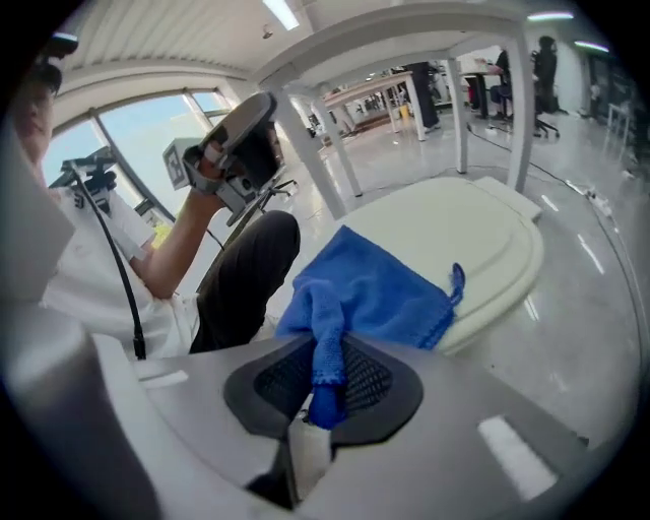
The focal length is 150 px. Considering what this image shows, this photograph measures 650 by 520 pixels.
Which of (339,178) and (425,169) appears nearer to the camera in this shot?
(425,169)

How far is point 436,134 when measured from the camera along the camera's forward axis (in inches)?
50.03

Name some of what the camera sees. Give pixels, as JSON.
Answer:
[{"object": "cloth", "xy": [365, 288]}]

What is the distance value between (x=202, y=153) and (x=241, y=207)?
0.090 meters

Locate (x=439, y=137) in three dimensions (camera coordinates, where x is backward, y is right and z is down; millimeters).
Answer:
(-1192, 1189, -1264)

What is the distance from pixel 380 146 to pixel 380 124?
1933mm

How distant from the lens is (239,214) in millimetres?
203

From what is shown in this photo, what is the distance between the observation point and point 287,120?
0.359 m

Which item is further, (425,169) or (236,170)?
(425,169)

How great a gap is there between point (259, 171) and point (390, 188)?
0.955 m

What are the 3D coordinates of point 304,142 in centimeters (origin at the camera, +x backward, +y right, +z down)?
(-41.2, -7.6, -34.9)

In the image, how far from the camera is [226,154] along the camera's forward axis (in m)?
0.150

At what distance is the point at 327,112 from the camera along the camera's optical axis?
0.666m

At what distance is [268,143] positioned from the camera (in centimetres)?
17.0

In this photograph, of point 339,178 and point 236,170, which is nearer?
point 236,170

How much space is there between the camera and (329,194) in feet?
1.778

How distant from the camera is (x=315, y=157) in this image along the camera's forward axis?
0.451 meters

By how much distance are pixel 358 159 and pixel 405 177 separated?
33.68 inches
